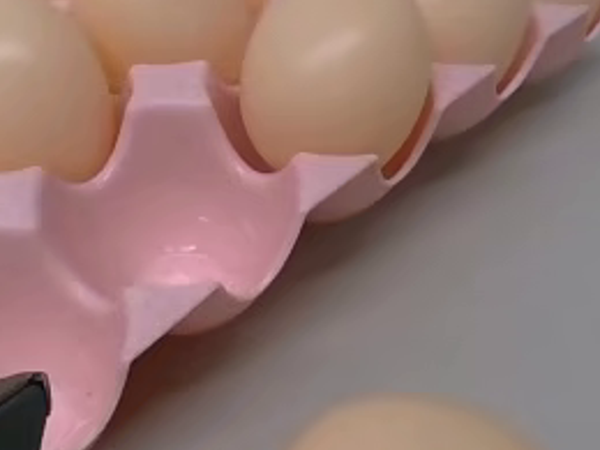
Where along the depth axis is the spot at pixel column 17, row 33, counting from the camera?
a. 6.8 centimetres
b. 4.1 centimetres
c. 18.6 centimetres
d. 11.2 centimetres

c

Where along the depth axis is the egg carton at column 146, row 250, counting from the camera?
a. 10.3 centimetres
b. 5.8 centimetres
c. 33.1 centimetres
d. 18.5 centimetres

d

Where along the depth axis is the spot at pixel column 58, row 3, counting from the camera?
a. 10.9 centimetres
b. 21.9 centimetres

b

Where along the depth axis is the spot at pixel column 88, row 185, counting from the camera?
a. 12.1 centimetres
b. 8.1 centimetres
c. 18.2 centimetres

c

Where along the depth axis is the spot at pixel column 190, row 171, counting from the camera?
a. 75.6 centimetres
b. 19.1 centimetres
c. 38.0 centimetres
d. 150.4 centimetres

b

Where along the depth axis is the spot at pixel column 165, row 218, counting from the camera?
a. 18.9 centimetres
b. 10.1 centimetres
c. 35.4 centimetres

a

